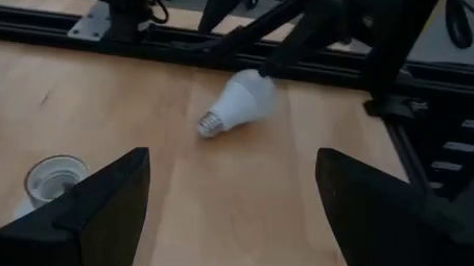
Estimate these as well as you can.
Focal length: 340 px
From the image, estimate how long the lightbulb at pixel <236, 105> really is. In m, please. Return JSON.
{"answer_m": 0.083}

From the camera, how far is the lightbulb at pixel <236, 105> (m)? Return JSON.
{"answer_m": 0.375}

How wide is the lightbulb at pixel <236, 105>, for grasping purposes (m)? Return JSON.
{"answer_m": 0.049}

